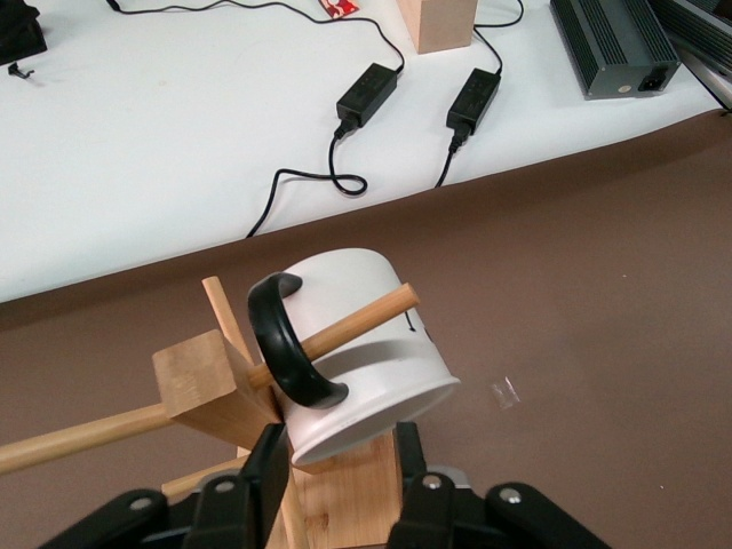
Give the depth of the spot at (348,390) relative to the camera.
A) 30.7 centimeters
B) 19.2 centimeters
C) 48.9 centimeters
B)

What's the distance between the spot at (348,390) and the spot at (259,216)?
A) 45.8 centimeters
B) 29.2 centimeters
C) 71.8 centimeters
D) 18.7 centimeters
A)

Quick one: depth of the spot at (74,74)?
A) 130.5 centimeters
B) 75.4 centimeters
B)

Of the spot at (229,45) and the spot at (383,162), which lies nearer to the camera?
A) the spot at (229,45)
B) the spot at (383,162)
B)

If you measured straight from the spot at (582,496) to the spot at (74,74) with a ruler, what would you get?
A) 14.8 centimeters
B) 51.8 centimeters
C) 96.7 centimeters
D) 27.7 centimeters
C)

